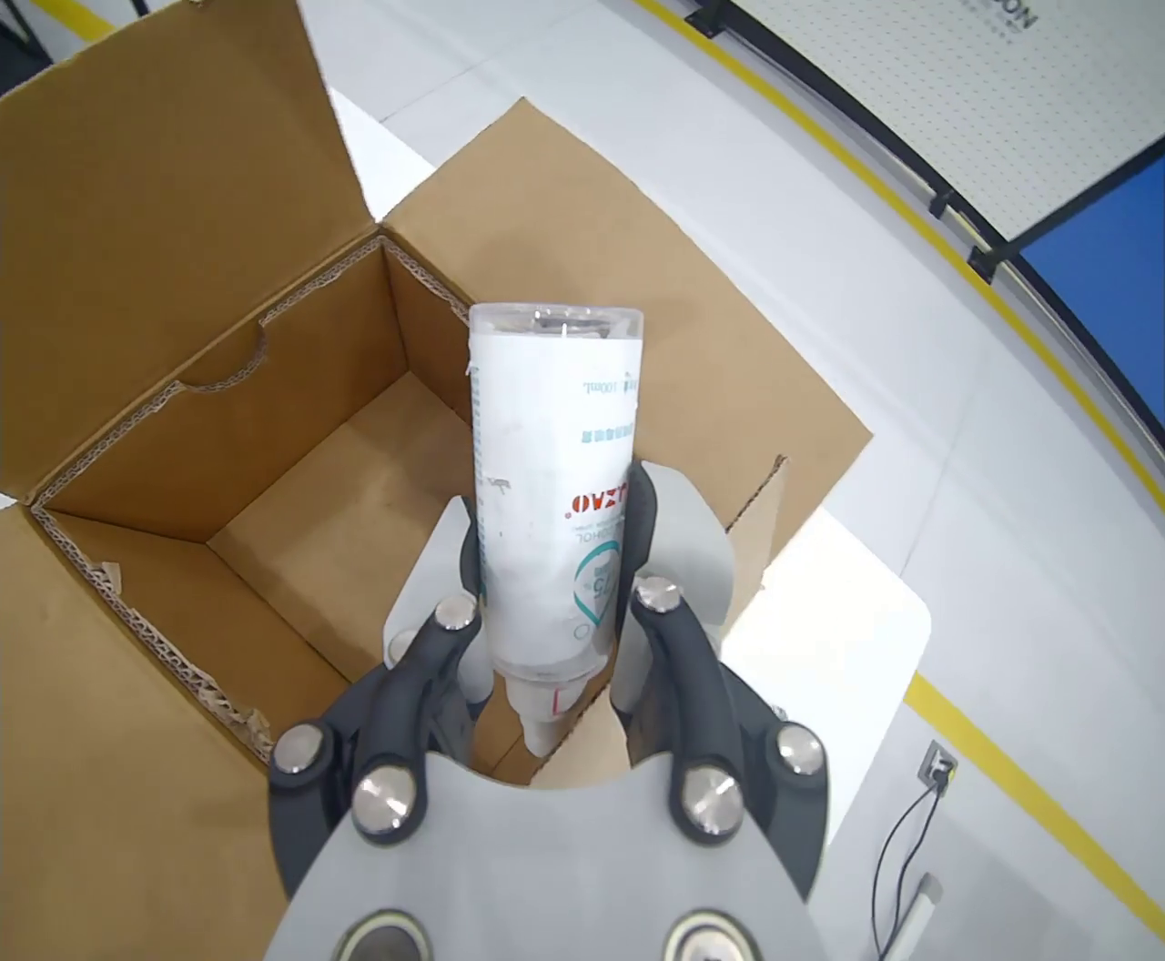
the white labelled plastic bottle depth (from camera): 94 mm
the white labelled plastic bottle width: 36 mm
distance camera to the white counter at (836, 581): 451 mm
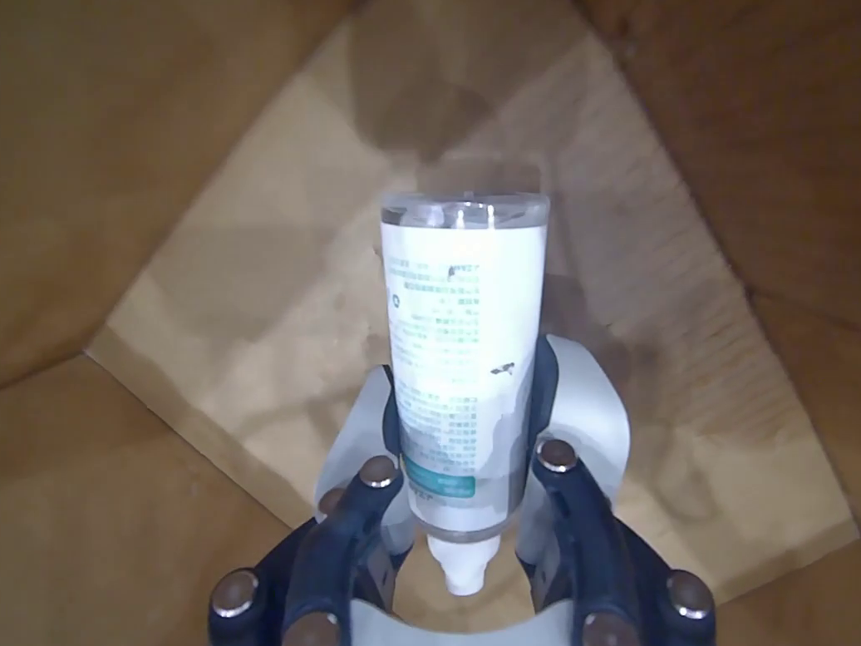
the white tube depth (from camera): 89 mm
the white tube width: 34 mm
